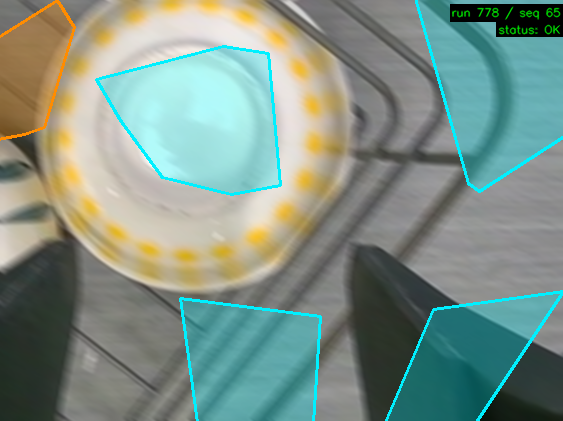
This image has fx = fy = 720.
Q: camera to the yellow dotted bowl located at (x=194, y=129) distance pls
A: 0.225 m
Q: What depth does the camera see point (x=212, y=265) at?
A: 0.248 m
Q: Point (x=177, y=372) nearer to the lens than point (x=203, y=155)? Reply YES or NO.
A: NO
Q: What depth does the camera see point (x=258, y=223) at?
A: 0.238 m
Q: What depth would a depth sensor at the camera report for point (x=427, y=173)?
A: 0.311 m
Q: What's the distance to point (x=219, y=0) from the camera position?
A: 0.235 m
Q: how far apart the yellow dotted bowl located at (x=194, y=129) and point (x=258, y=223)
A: 0.038 m
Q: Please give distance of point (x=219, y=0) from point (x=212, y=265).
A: 0.089 m
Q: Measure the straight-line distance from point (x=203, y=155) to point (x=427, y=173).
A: 0.121 m
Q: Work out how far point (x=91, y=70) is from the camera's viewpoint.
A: 0.231 m
